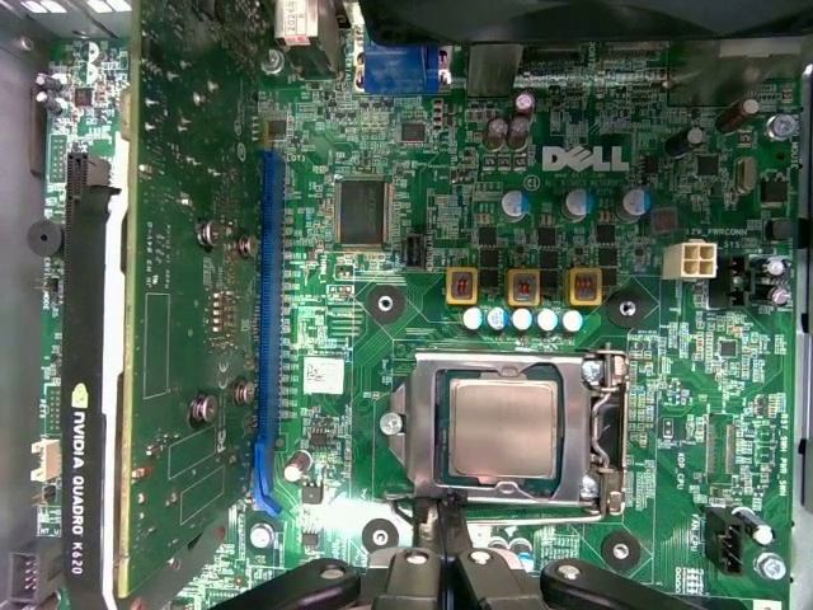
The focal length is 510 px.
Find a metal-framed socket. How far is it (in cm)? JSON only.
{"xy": [597, 439], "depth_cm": 15.3}
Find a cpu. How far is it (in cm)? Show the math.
Position in the image: (507, 431)
Edges: (449, 430), (557, 430)
Span in the image = 557 − 449 = 108 px
Real span ≈ 3.3 cm
Depth = focal length × real span / span in the image = 510 × 3.3 / 108 = 15.6 cm
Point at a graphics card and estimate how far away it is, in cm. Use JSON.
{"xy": [179, 319], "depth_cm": 10.8}
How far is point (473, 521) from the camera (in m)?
0.160
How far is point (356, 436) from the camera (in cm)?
16.2
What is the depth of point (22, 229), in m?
0.170
